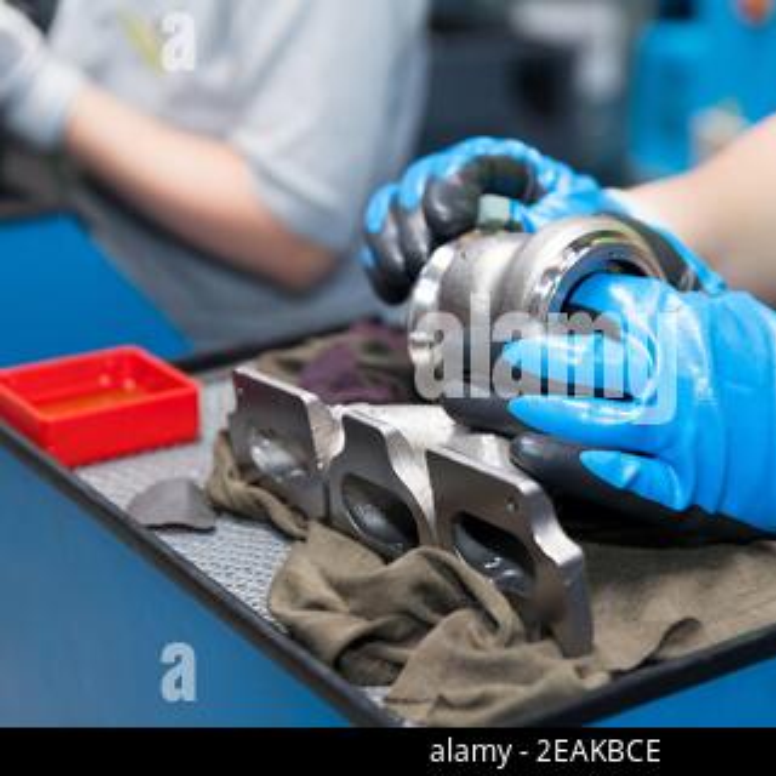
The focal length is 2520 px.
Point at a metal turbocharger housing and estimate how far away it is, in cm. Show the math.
Position in the image: (522, 280)
Opposite edges: (408, 318), (648, 241)
Apparent size = sqrt((648 - 408)^2 + (318 - 241)^2) = 252 px
Actual size ≈ 13.4 cm
Distance = focal length * actual size / apparent size = 2520 * 13.4 / 252 = 134.0 cm
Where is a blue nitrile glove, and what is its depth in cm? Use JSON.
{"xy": [704, 415], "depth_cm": 124.1}
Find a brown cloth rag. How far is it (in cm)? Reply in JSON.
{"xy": [631, 605], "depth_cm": 123.9}
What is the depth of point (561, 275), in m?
1.296
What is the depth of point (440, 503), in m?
1.241
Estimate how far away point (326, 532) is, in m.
1.322
